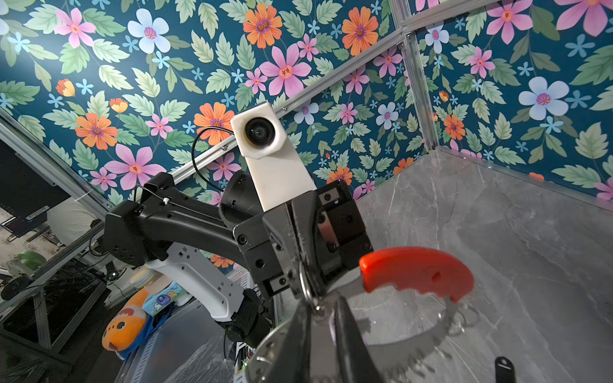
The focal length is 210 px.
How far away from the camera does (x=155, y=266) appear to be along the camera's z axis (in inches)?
14.07

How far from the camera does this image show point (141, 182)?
0.63m

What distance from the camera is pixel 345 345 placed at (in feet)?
0.22

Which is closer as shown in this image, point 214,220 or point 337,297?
point 337,297

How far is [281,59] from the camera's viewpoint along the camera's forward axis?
62.1cm

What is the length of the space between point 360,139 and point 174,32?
0.60 meters

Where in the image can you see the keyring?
[414,334]

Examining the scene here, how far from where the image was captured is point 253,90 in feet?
2.07

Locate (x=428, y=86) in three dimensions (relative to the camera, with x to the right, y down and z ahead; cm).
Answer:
(36.1, -30.9, 72.7)

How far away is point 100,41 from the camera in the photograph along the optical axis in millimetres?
506

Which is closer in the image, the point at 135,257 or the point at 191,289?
the point at 135,257

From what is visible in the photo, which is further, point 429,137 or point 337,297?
point 429,137

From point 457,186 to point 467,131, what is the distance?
7.14 inches

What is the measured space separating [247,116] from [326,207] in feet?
0.31

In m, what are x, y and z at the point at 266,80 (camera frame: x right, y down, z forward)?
(-0.162, -0.286, 0.631)

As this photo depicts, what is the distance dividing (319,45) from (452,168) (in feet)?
1.77

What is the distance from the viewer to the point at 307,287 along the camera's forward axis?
9.6cm

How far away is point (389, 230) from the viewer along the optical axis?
0.61 m
